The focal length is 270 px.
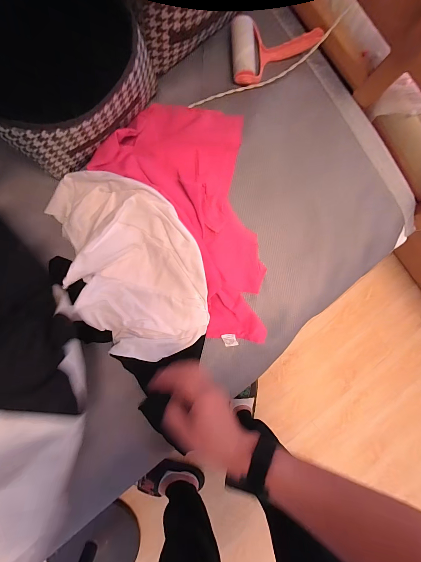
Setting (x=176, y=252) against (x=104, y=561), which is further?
(x=104, y=561)

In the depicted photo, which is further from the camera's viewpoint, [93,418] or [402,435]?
[402,435]

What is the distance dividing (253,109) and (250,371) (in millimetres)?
582

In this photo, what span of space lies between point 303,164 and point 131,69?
1.222 feet

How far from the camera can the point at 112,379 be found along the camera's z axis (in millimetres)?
603

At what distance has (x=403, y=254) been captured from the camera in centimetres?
95.3

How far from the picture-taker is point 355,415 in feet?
3.27

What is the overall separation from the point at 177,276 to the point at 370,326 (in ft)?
2.69

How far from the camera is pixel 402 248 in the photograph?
0.94 meters

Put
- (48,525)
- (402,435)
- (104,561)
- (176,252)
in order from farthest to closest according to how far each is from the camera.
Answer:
(402,435)
(104,561)
(176,252)
(48,525)

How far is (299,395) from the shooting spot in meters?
0.98

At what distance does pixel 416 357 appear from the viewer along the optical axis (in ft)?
3.35

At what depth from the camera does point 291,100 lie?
556 mm

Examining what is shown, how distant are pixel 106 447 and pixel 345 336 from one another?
0.84 m

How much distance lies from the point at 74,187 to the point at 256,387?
843 millimetres

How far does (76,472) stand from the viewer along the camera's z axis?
55.0 centimetres

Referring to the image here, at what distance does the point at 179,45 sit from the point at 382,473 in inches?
57.32

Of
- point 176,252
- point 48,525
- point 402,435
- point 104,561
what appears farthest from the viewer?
point 402,435

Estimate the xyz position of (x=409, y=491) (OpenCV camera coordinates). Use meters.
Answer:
(0.763, 0.807, 1.019)

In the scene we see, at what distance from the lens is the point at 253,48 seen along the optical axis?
0.53 m

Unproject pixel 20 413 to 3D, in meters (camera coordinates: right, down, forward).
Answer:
(-0.245, 0.172, 0.343)

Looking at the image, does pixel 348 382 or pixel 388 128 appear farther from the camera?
pixel 348 382

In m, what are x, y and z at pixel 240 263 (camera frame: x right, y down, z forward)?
(0.065, -0.038, 0.569)
